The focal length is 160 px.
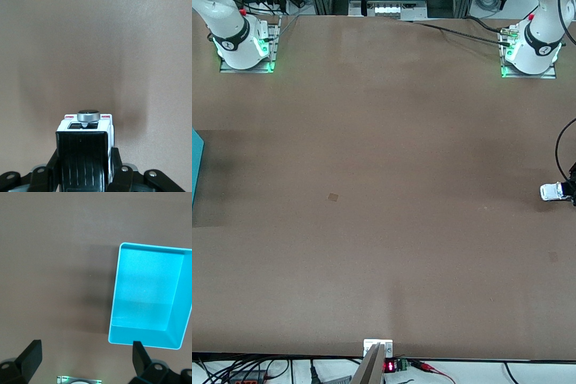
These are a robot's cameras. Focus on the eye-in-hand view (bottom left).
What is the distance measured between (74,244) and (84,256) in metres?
0.052

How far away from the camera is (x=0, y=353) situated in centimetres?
65.7

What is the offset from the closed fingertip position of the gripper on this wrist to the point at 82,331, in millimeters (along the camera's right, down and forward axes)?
(-43, 112, 446)

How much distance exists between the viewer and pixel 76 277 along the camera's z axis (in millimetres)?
555

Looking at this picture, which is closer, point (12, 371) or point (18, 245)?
point (12, 371)

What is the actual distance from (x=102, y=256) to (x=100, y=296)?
144 millimetres

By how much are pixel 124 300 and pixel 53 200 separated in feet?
1.350

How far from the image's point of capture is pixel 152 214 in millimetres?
489

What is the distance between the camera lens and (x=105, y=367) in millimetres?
648

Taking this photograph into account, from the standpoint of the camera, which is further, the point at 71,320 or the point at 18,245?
the point at 71,320

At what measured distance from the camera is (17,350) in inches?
25.56

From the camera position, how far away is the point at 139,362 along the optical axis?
12.1 centimetres

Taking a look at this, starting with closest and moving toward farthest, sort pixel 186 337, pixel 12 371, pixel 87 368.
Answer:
pixel 12 371 → pixel 186 337 → pixel 87 368

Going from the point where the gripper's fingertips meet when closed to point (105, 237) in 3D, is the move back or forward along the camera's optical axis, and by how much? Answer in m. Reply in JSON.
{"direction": "forward", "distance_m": 0.351}

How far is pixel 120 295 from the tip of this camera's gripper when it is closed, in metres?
0.411

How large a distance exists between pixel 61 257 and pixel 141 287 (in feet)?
0.994

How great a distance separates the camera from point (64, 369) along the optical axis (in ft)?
2.174

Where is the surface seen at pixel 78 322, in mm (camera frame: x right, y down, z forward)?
(-66, 134, 600)

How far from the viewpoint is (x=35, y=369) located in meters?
0.137

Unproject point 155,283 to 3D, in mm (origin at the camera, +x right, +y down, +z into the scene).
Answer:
(211, -15, 544)

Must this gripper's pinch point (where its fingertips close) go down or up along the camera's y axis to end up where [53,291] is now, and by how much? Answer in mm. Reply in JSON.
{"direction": "up", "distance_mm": 49}

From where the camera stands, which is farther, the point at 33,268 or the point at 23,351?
the point at 33,268

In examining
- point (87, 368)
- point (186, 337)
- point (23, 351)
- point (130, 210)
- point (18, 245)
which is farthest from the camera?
point (87, 368)

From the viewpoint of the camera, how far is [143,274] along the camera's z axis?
0.538 meters

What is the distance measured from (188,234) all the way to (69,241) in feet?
1.290

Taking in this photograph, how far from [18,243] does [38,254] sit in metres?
0.075

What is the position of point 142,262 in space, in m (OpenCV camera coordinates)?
(0.161, -0.088, 0.527)
